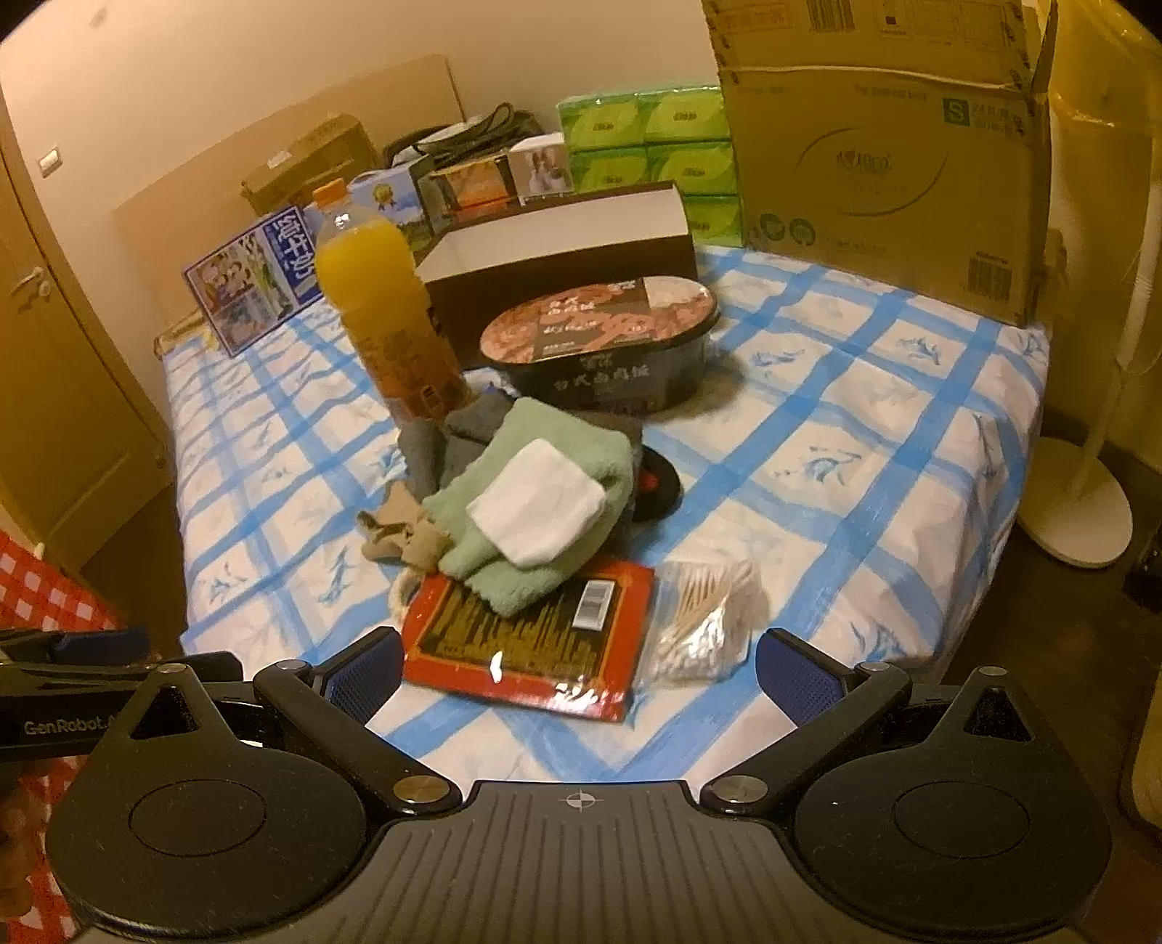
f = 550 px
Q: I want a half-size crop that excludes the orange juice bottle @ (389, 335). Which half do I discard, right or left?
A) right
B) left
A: B) left
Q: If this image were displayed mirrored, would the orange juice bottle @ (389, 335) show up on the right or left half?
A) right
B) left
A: A) right
